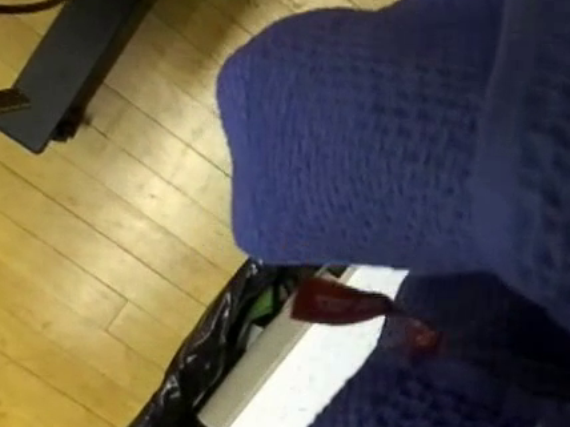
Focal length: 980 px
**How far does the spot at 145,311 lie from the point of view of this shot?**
The spot at 145,311 sits about 1.44m away.

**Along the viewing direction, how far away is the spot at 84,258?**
1.44m from the camera.

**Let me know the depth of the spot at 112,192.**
I'd say 1.41m.

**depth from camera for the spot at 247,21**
About 1.33m.

